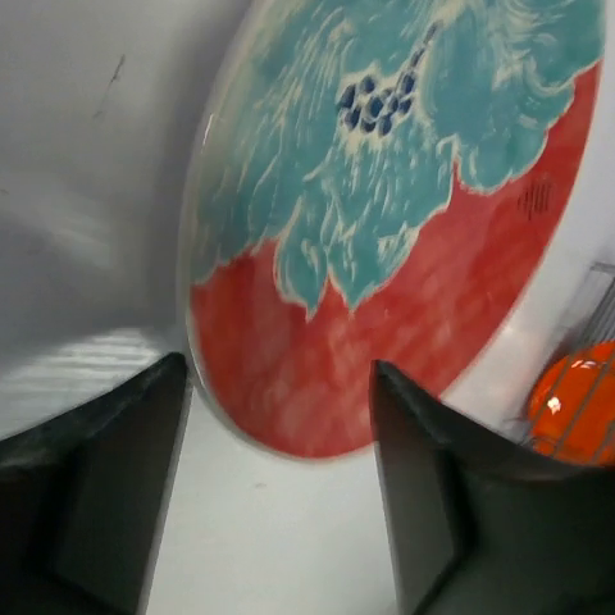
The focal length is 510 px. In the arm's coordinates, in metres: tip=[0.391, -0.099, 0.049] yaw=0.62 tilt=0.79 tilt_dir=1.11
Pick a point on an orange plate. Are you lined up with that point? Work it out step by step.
Orange plate: pixel (598, 397)
Going straight down, the gripper lands at: (212, 321)
Gap right in the picture ≈ 0.353 m
Gap up in the picture ≈ -0.201 m
Picture right, in the arm's axes = (cos(yaw), sin(yaw)) = (cos(0.62), sin(0.62)) = (0.814, 0.581)
Picture up, in the arm's axes = (-sin(yaw), cos(yaw)) = (-0.581, 0.814)
Move = gap right · picture right + gap up · picture up = 0.353 · (0.814, 0.581) + (-0.201) · (-0.581, 0.814) = (0.404, 0.041) m
Target = tip + move = (0.391, -0.099) + (0.404, 0.041) = (0.795, -0.058) m
Distance to move = √(0.404² + 0.041²) = 0.406 m
Lined up (within 0.02 m)? 0.406 ≥ 0.02, so no
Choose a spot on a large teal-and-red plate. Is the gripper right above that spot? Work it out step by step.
Large teal-and-red plate: pixel (400, 218)
Going straight down, the gripper lands at: (212, 321)
Gap right in the picture ≈ 0.083 m
Gap up in the picture ≈ 0.020 m
Picture right, in the arm's axes = (cos(yaw), sin(yaw)) = (cos(0.62), sin(0.62)) = (0.814, 0.581)
Picture up, in the arm's axes = (-sin(yaw), cos(yaw)) = (-0.581, 0.814)
Move = gap right · picture right + gap up · picture up = 0.083 · (0.814, 0.581) + 0.020 · (-0.581, 0.814) = (0.056, 0.065) m
Target = tip + move = (0.391, -0.099) + (0.056, 0.065) = (0.447, -0.034) m
Distance to move = √(0.056² + 0.065²) = 0.086 m
Lined up (within 0.02 m)? 0.086 ≥ 0.02, so no
